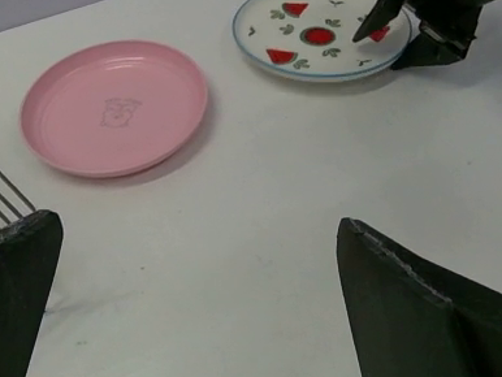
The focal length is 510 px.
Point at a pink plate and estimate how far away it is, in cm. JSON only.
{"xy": [118, 105], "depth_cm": 56.0}
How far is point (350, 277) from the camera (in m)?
0.133
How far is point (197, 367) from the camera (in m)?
0.383
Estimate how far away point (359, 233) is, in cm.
12.6
